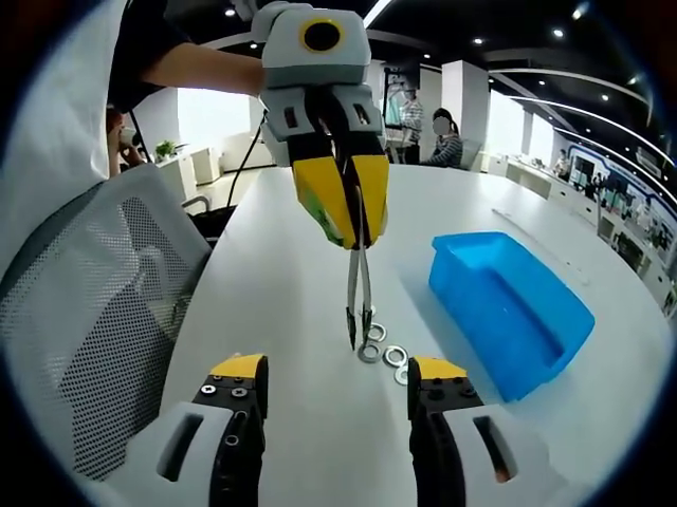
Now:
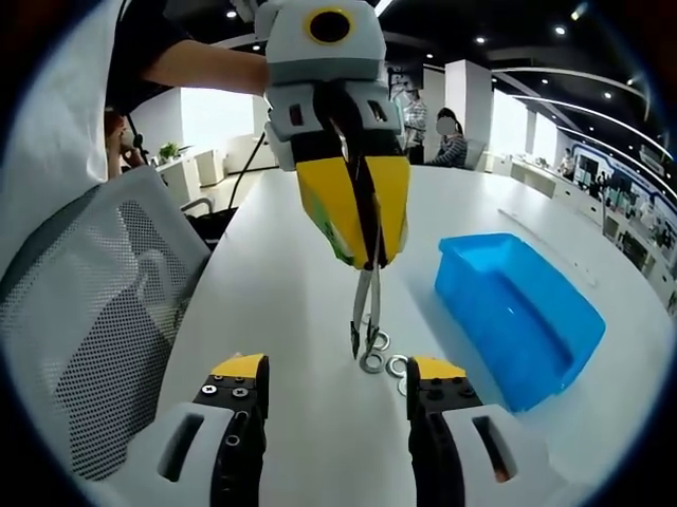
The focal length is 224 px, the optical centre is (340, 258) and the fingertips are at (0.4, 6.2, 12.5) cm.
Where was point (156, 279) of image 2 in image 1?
[153, 275]
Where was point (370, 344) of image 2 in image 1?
[366, 332]
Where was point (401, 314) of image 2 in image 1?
[397, 309]
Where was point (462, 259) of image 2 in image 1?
[455, 256]
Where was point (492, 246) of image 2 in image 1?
[484, 244]
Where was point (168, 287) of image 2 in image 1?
[167, 283]
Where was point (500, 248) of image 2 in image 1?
[492, 246]
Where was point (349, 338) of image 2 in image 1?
[346, 326]
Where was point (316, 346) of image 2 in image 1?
[314, 340]
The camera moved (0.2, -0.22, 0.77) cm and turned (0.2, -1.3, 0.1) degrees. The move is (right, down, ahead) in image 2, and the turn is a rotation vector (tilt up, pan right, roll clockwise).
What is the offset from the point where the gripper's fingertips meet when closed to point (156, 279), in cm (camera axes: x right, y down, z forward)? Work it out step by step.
Match in image 1: (153, 275)
Lens distortion: too large to triangulate
Estimated depth ≈ 18.6 cm
Right of the camera ≈ -20.5 cm
Down from the camera ≈ 2.3 cm
From the fingertips = (right, down, depth) - fingertips = (-20.5, 2.3, 18.6) - (0.4, 6.2, 12.5) = (-20.9, -3.9, 6.1) cm
Between the fingers? no
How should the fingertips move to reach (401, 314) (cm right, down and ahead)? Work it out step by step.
Match in image 1: (397, 309)
Lens distortion: small
Without the rotation = (397, 309) rotated by (-0.2, 1.3, -0.1) degrees = (403, 310)
Parallax in y = 310 - 314 = -4 px, too small to triangulate
Estimated depth ≈ 18.7 cm
Right of the camera ≈ 5.4 cm
Down from the camera ≈ 4.9 cm
From the fingertips = (right, down, depth) - fingertips = (5.4, 4.9, 18.7) - (0.4, 6.2, 12.5) = (5.0, -1.3, 6.2) cm
Between the fingers? no
